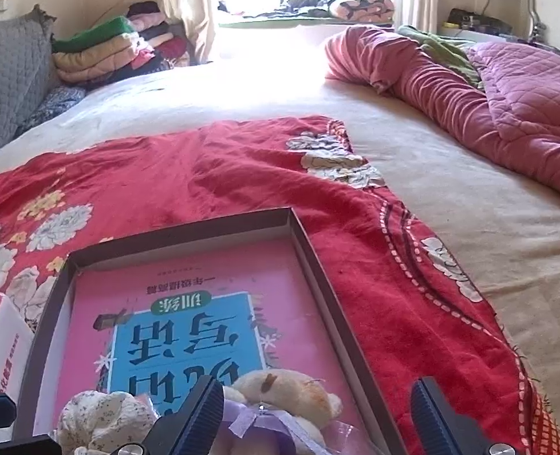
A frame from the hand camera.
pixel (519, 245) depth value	12.3 in.
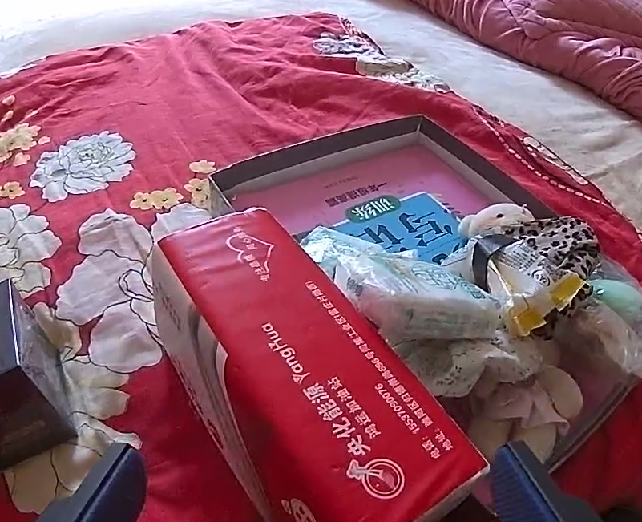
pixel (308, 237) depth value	13.0 in.
